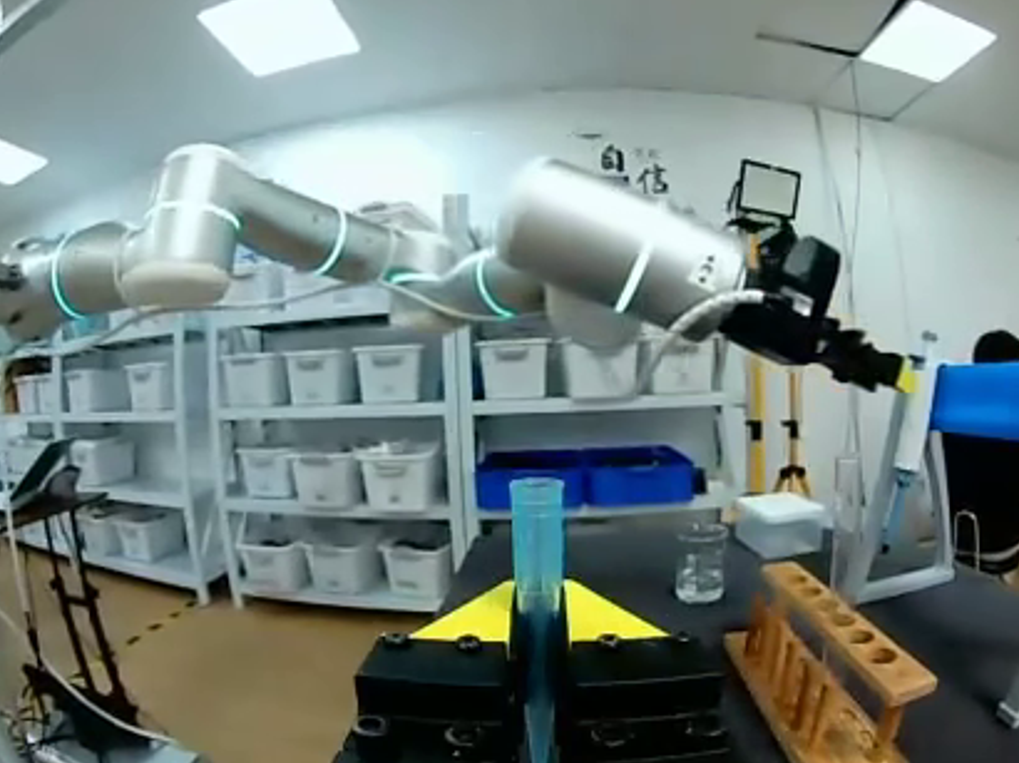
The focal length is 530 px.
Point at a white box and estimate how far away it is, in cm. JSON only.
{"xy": [513, 361], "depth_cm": 206.6}
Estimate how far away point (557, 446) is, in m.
2.57
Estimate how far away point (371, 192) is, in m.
2.59
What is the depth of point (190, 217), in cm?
44.7
